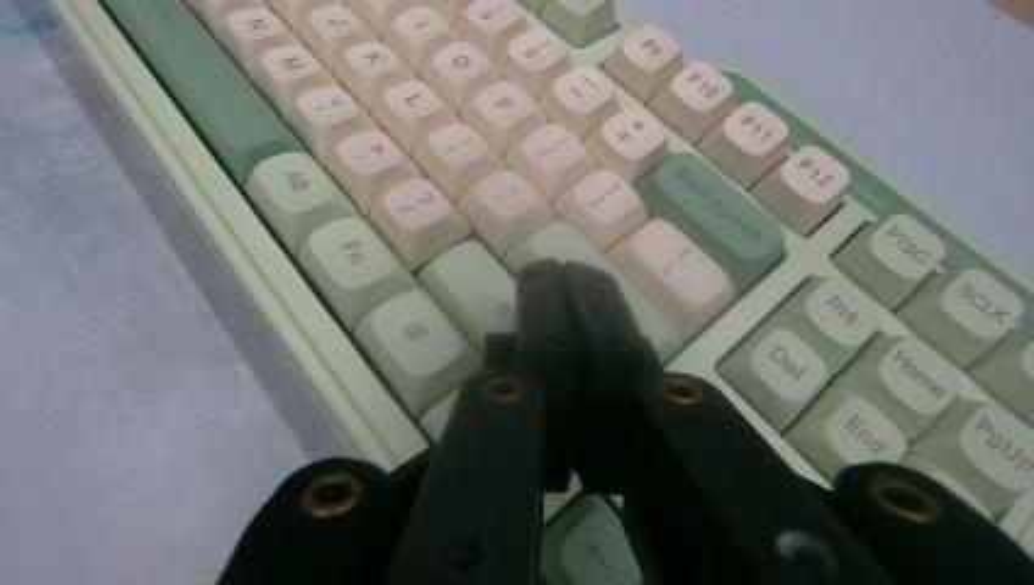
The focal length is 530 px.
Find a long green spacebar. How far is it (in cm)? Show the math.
Position in the image: (237, 125)
Edges: (173, 97), (227, 56)
Span in the image = √((227 - 173)² + (97 - 56)²) = 68 px
Physical span ≈ 1.7 cm
Depth = focal length · physical span / span in the image = 530 · 1.7 / 68 = 13.2 cm
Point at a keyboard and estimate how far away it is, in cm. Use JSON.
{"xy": [403, 145], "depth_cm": 13.4}
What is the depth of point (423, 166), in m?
0.131
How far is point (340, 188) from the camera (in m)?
0.127
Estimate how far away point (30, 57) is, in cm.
16.5
